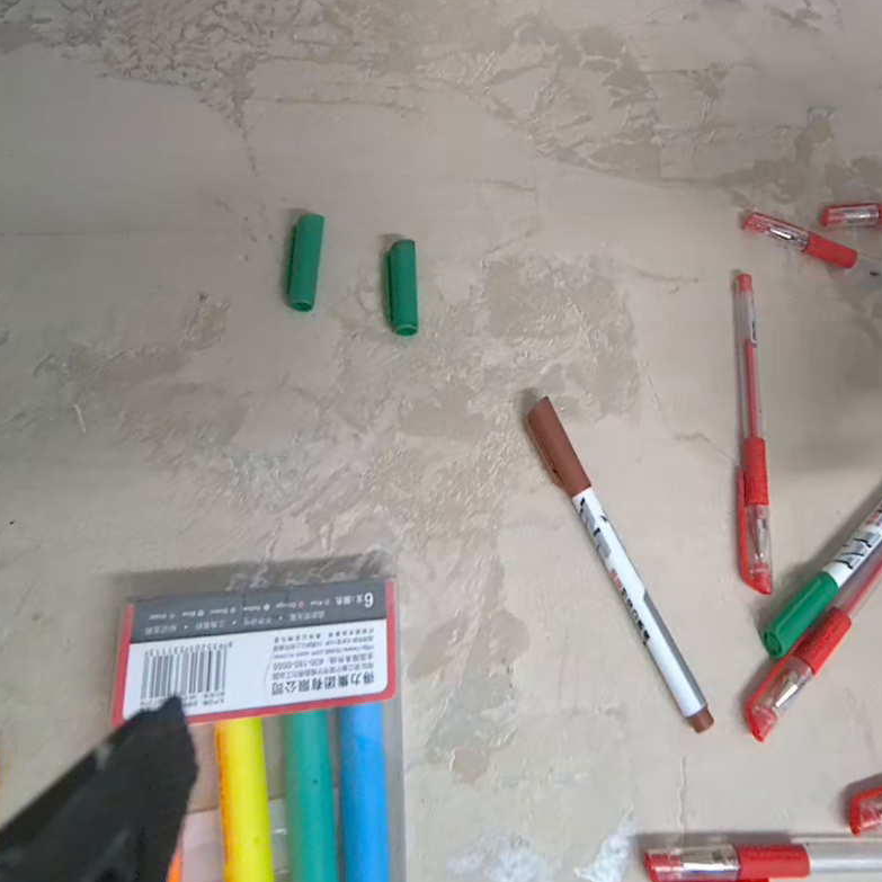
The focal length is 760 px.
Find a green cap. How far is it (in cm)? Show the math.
Pixel: (399, 251)
Edge pixels: (399, 240), (403, 336)
Size in the image = sqrt((403 - 399)^2 + (336 - 240)^2) = 96 px
True size: about 4.3 cm
Distance from the camera = focal length * true size / size in the image = 760 * 4.3 / 96 = 34.0 cm
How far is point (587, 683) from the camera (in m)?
0.301
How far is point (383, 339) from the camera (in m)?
0.337
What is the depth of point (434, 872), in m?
0.263
